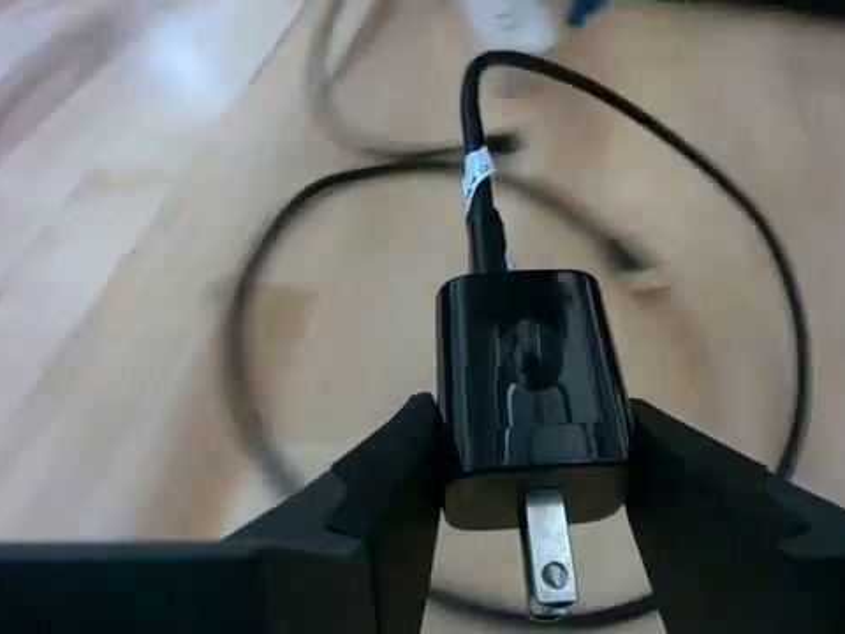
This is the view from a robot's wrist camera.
Question: How far does the small black connector block lie from the point of view of this shot in centimeters?
Answer: 9.1 centimetres

Question: How wide do my fingers need to spread to hold the small black connector block in centimeters?
Answer: 3.0 centimetres

